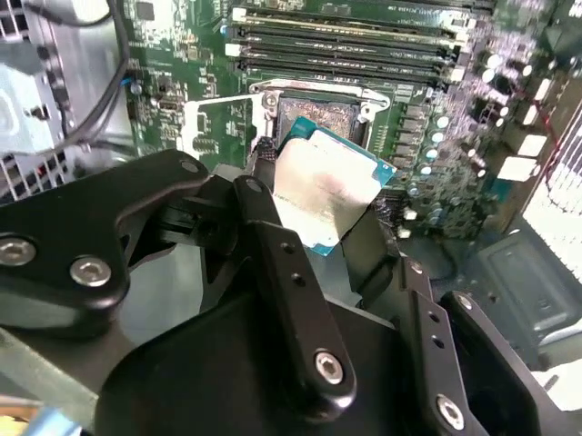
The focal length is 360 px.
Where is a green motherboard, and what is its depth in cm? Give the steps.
Position in the image: (415, 81)
Edge pixels: (130, 118), (534, 118)
Apparent size = 534 - 130 = 404 px
Physical size ≈ 29.6 cm
Depth = focal length · physical size / apparent size = 360 · 29.6 / 404 = 26.4 cm
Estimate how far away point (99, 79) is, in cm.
27.4
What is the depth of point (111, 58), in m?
0.265
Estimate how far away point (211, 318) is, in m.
0.068
